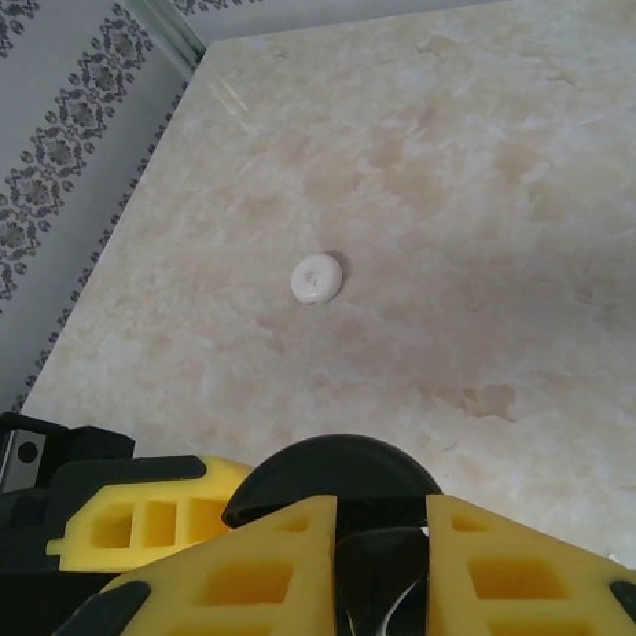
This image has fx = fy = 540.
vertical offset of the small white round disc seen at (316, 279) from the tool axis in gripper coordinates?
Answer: 106 mm down.
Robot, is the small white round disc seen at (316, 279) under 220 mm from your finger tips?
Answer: No.
